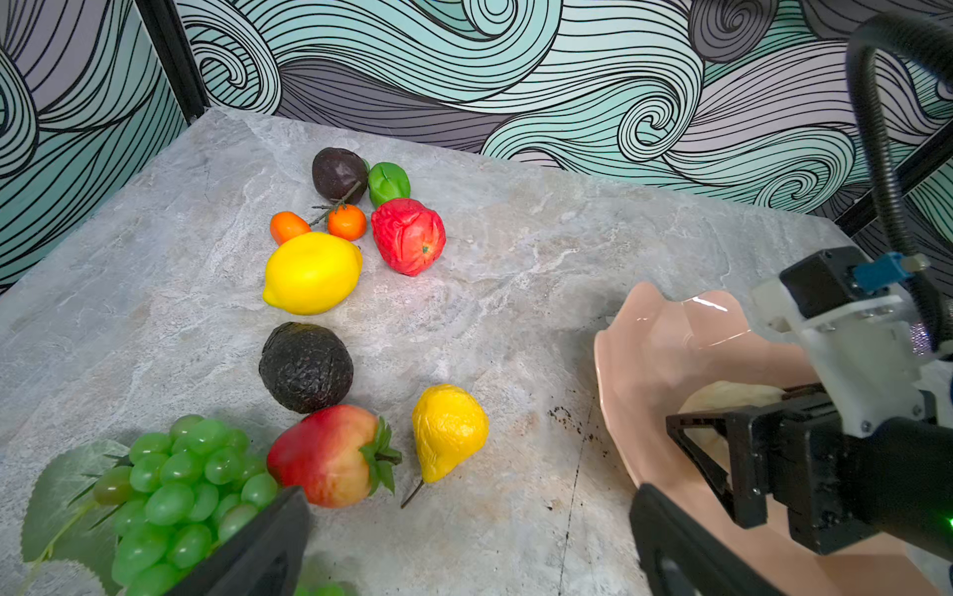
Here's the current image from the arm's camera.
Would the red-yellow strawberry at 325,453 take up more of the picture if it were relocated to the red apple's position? no
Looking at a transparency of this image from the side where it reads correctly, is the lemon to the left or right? left
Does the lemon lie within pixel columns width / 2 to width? no
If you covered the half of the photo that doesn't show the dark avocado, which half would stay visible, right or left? left
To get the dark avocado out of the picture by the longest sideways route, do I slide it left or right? right
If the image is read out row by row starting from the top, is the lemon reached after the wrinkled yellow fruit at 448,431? no
